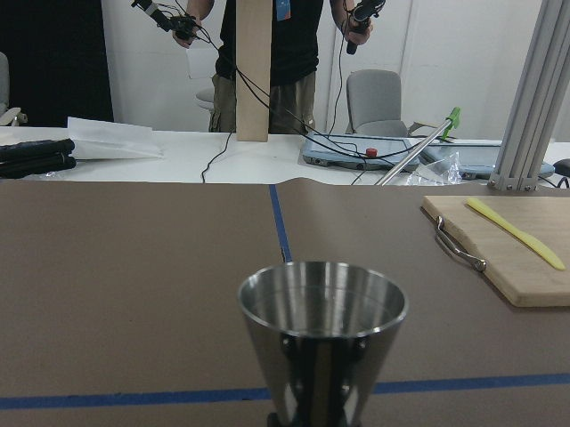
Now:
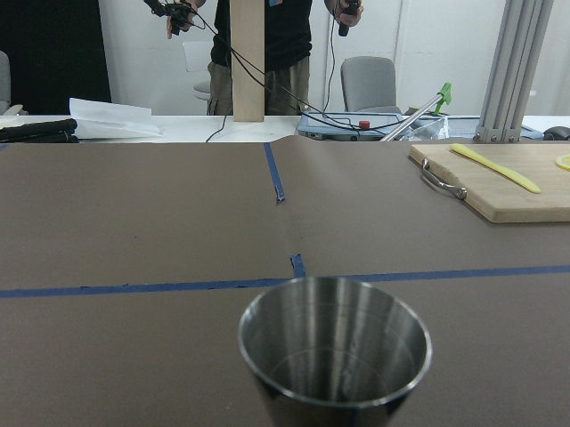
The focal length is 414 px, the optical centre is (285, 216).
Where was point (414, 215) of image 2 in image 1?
[431, 293]
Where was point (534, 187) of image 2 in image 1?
[558, 262]
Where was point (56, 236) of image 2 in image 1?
[44, 314]
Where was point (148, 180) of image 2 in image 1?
[146, 234]
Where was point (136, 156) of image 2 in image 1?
[134, 200]
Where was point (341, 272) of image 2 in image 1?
hidden
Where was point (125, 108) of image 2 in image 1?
[124, 128]
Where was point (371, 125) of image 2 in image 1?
[378, 154]
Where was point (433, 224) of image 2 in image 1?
[451, 307]
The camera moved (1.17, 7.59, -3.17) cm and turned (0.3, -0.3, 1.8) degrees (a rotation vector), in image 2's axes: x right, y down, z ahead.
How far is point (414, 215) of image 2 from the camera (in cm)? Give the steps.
Same point in image 1: (431, 293)
Lens distortion: small
Without the rotation = (431, 293) rotated by (-0.3, 0.3, -1.8) degrees = (436, 291)
Disparity in y = 291 - 215 = 76 px
Pixels from centre = 291 - 216 = 75 px
Depth = (focal length * move down - pixels from centre * move ahead) / disparity = (414 * 7.59 - 75 * (-3.17)) / 76 = (3142.26 - (-237.75)) / 76 = 3380.01 / 76 = 44.5 cm
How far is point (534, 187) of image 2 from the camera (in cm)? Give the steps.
Same point in image 1: (558, 262)
Lens distortion: small
Without the rotation = (558, 262) rotated by (-0.3, 0.3, -1.8) degrees = (563, 256)
Disparity in y = 256 - 187 = 69 px
Pixels from centre = 256 - 216 = 40 px
Depth = (focal length * move down - pixels from centre * move ahead) / disparity = (414 * 7.59 - 40 * (-3.17)) / 69 = (3142.26 - (-126.8)) / 69 = 3269.06 / 69 = 47.4 cm
